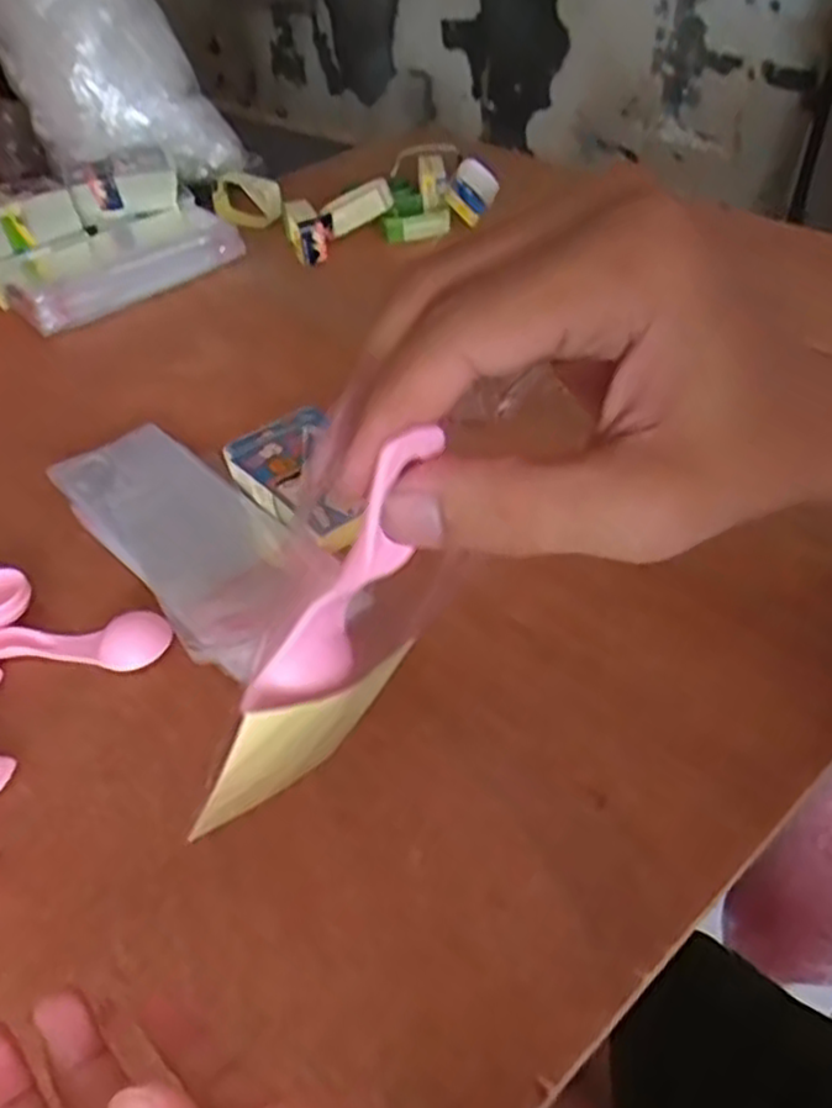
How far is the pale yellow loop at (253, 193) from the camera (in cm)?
87.3
